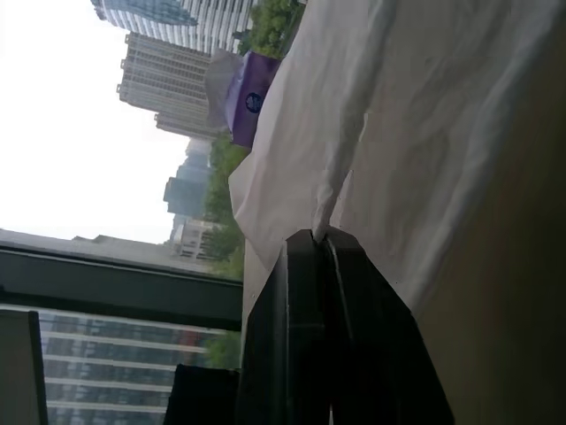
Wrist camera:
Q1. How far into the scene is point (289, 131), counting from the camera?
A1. Roughly 148 mm.

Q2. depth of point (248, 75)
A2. Roughly 387 mm.

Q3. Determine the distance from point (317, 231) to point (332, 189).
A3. Roughly 12 mm.

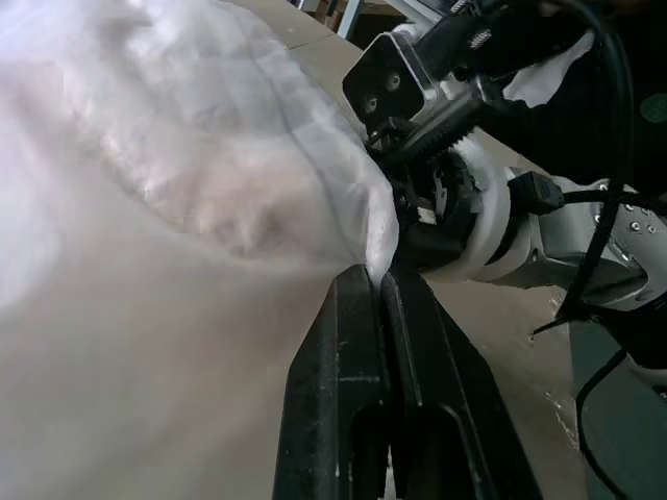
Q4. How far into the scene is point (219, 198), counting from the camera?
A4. Roughly 90 mm.

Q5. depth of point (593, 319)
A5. Roughly 228 mm.

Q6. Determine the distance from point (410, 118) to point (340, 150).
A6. Roughly 64 mm.

